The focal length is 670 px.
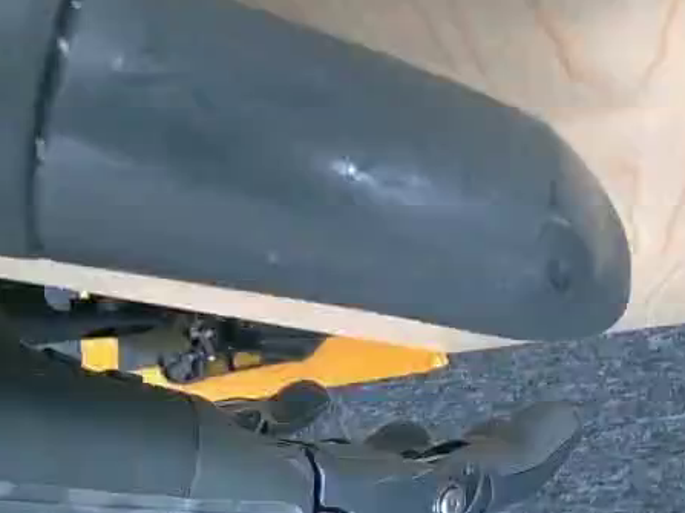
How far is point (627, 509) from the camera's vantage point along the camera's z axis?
0.670 meters

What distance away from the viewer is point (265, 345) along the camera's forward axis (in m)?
0.818

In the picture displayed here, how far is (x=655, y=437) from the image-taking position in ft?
2.201

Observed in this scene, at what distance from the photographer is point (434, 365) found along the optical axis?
0.760 metres

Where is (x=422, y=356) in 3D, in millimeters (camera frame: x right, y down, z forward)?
(93, 115, 763)

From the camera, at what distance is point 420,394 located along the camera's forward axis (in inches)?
30.21

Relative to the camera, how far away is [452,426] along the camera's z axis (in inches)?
29.43

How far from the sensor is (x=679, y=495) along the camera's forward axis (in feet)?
2.148

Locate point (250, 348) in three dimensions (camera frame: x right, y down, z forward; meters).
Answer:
(-0.111, 0.113, 0.825)

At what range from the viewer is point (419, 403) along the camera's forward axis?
0.767 m

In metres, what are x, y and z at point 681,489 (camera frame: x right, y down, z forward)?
(0.351, 0.242, 0.655)

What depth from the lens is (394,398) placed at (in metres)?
0.777
